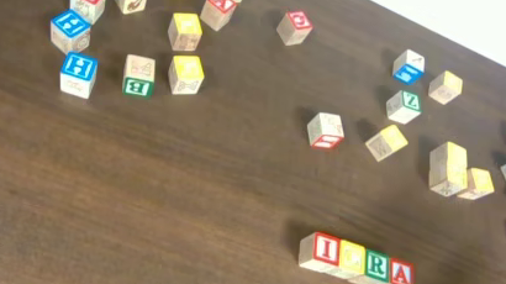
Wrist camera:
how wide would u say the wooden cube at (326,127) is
0.040 m
